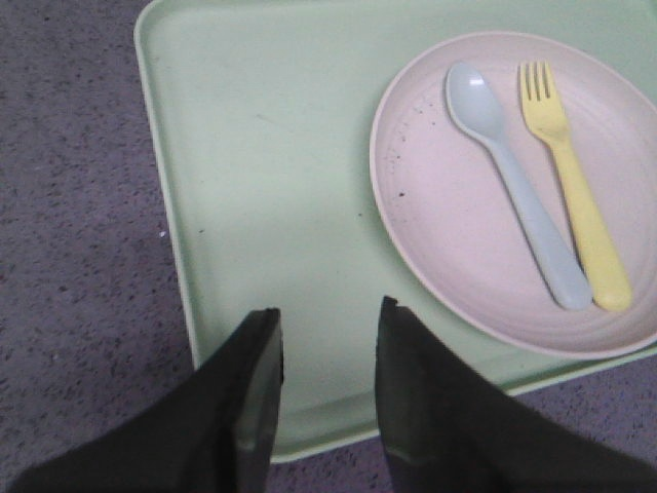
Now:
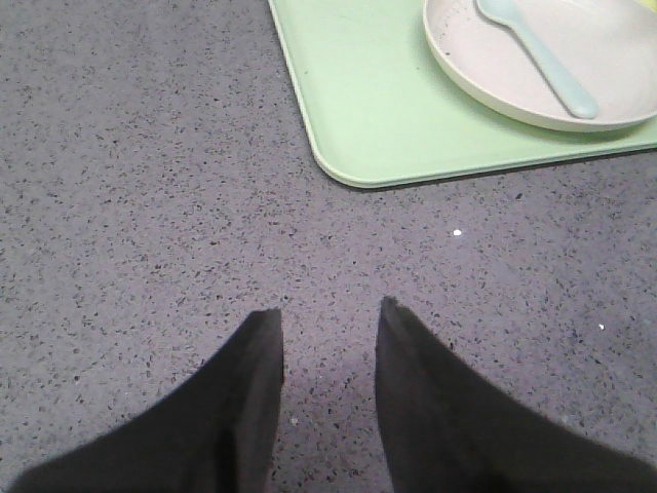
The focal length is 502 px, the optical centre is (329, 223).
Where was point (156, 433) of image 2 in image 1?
on the gripper
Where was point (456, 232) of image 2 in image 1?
out of view
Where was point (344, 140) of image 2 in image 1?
hidden
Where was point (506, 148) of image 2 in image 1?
hidden
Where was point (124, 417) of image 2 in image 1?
out of view
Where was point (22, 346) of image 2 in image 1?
out of view
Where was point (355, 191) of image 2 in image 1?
hidden
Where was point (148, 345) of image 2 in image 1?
out of view
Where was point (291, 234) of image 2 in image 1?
out of view
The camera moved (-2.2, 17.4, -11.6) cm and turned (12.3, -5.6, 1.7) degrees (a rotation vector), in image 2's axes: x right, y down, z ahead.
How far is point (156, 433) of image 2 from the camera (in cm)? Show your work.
Same point in image 1: it moves with the camera, so can't triangulate
Estimated depth: about 6.7 cm
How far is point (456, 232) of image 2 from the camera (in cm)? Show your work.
Same point in image 1: out of view, so can't triangulate
Estimated depth: about 30.2 cm
